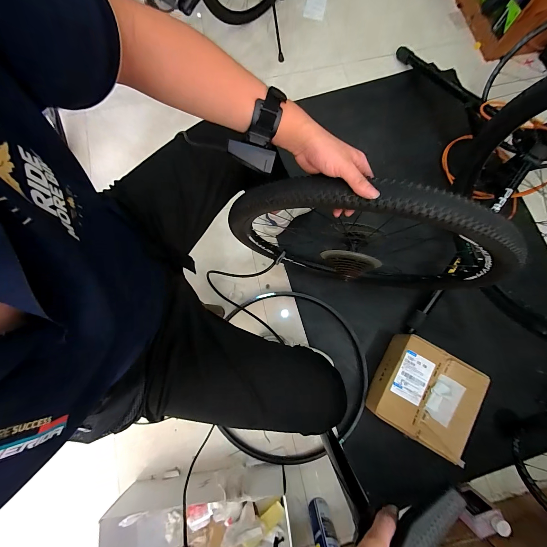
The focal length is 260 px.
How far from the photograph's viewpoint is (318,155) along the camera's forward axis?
1.118 feet

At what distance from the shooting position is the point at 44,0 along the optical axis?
18.3 centimetres

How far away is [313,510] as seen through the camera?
80.4cm

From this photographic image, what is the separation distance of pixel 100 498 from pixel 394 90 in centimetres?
201.6

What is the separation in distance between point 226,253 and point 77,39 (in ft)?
2.683

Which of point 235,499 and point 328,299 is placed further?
point 328,299

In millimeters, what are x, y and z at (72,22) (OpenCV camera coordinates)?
(-159, -199, 202)

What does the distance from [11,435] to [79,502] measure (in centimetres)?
102.6

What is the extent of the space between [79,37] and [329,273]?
2.865ft

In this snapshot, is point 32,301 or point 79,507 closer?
point 32,301

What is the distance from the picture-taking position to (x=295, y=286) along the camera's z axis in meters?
0.971

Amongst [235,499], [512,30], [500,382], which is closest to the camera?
[235,499]

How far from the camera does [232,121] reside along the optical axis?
339mm

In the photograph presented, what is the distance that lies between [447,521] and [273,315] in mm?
729

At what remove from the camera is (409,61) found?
125.3cm

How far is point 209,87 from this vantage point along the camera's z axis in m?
0.302

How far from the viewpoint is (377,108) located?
3.973 ft

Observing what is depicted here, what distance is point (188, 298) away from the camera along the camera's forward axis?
1.601 ft

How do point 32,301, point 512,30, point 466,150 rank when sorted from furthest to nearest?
1. point 512,30
2. point 466,150
3. point 32,301

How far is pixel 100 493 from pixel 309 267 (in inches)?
40.99

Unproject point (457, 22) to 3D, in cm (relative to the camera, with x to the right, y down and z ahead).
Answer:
(95.3, -130.3, 132.6)

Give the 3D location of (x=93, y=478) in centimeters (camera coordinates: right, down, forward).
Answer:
(-61.4, 70.1, 87.3)

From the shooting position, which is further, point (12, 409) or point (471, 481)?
point (471, 481)
